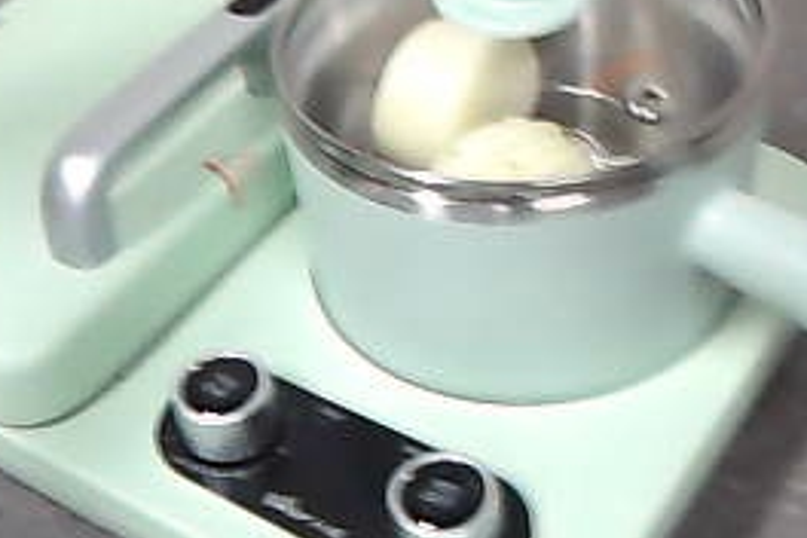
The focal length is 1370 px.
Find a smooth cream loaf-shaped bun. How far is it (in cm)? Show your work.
Position in the image: (450, 81)
Edge pixels: (381, 82), (512, 115)
Size in the image = sqrt((512 - 381)^2 + (115 - 82)^2) = 135 px
Actual size ≈ 4.5 cm
Distance from the camera = focal length * actual size / size in the image = 1370 * 4.5 / 135 = 45.7 cm
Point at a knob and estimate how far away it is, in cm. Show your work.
Position in the image: (224, 395)
Edge pixels: (224, 356), (224, 463)
Size in the image = 463 - 356 = 107 px
Actual size ≈ 3.6 cm
Distance from the camera = focal length * actual size / size in the image = 1370 * 3.6 / 107 = 46.1 cm
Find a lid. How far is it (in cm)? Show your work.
Position in the image: (475, 25)
Edge pixels: (282, 95), (763, 7)
Size in the image = sqrt((763 - 282)^2 + (95 - 7)^2) = 489 px
Actual size ≈ 15.4 cm
Distance from the camera = focal length * actual size / size in the image = 1370 * 15.4 / 489 = 43.1 cm
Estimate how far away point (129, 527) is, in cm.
45.0
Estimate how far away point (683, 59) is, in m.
0.46
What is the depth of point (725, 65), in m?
0.44
